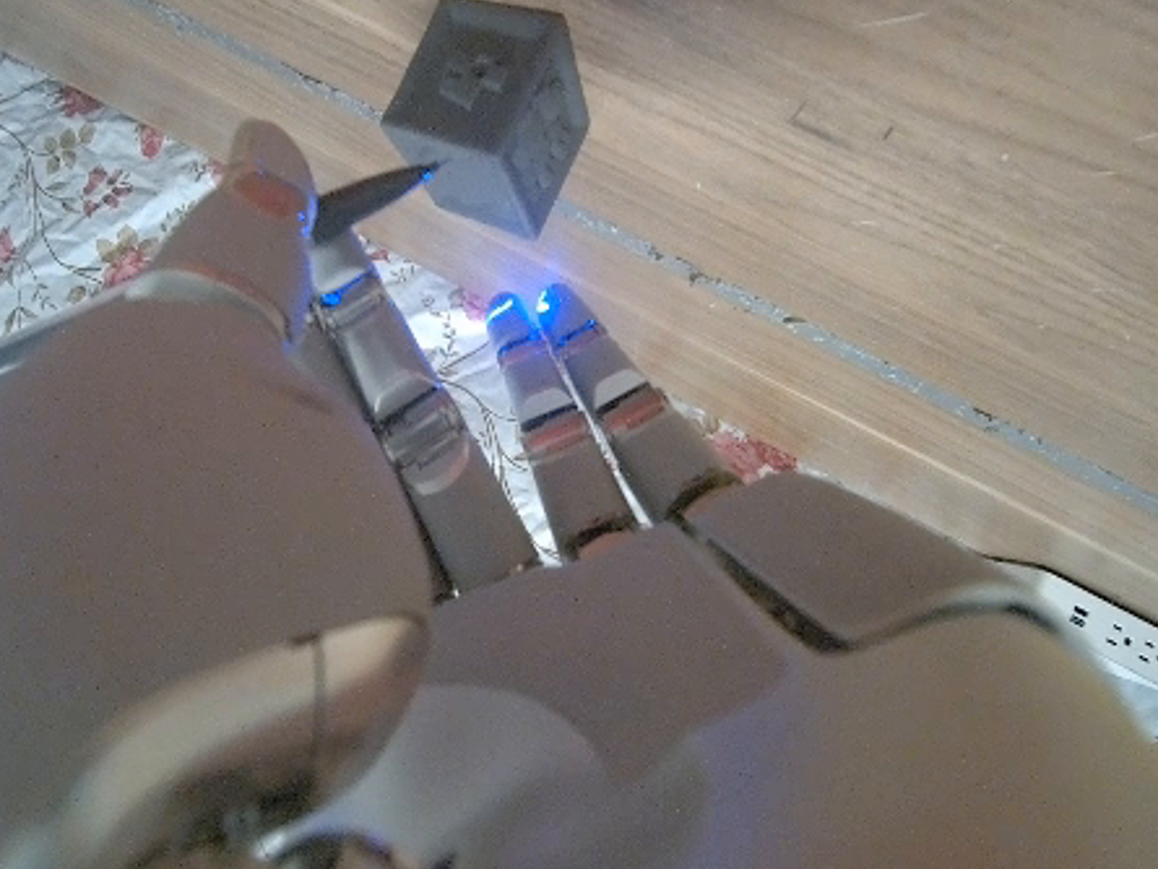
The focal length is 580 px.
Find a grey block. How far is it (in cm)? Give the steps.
Pixel: (487, 115)
Endpoints: (410, 67), (576, 148)
Apparent size = √((576 − 410)² + (148 − 67)²) = 185 px
Real size ≈ 7.1 cm
Depth = focal length × real size ÷ apparent size = 580 × 7.1 ÷ 185 = 22.3 cm
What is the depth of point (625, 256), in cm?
35.0
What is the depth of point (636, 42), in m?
0.20
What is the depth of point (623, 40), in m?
0.20
